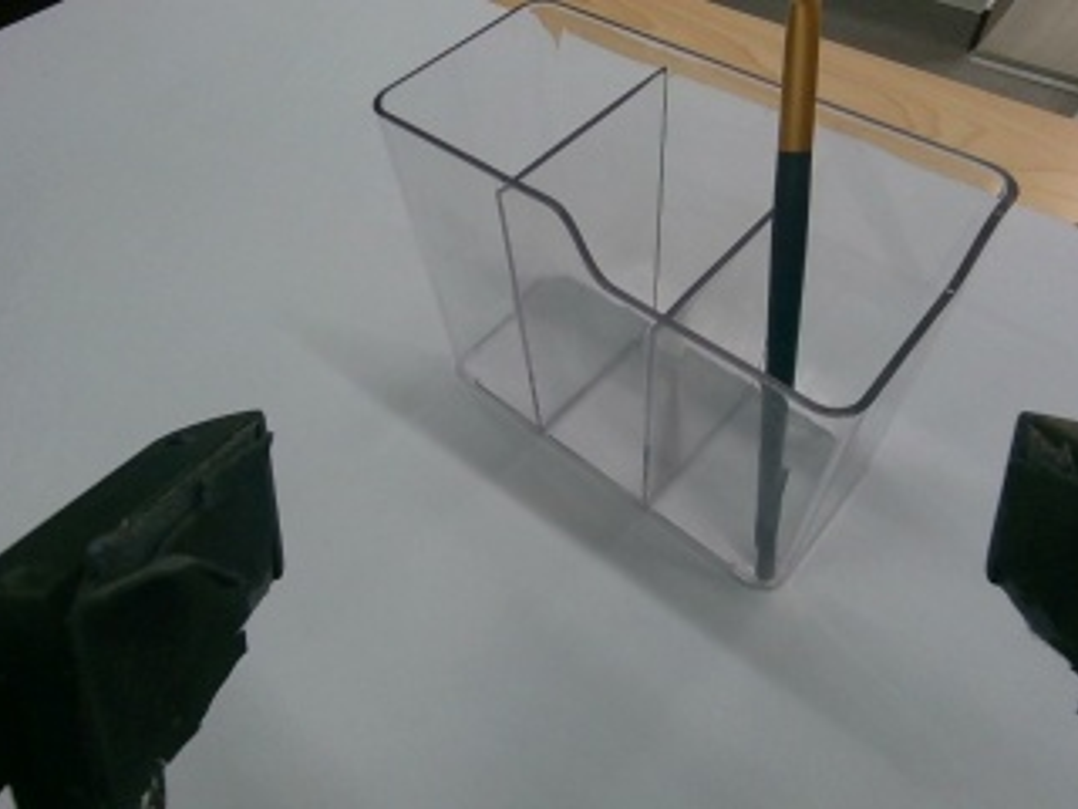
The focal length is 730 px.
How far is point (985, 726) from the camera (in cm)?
17.5
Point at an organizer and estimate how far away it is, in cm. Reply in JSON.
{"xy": [581, 139], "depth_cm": 16.7}
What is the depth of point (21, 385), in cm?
26.2
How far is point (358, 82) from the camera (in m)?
0.356
